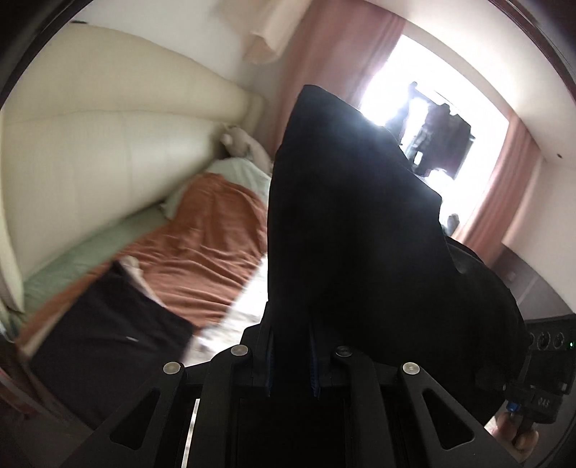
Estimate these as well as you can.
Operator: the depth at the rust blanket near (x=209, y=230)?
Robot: 792 mm
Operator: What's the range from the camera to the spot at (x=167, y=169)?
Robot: 755 mm
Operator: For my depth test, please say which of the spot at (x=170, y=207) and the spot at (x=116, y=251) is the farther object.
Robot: the spot at (x=170, y=207)
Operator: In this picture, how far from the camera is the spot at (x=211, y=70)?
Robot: 767 mm
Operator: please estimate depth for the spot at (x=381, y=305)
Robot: 110 mm
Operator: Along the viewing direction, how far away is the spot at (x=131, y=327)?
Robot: 309 mm
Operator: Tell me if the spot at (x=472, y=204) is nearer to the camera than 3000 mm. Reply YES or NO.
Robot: YES
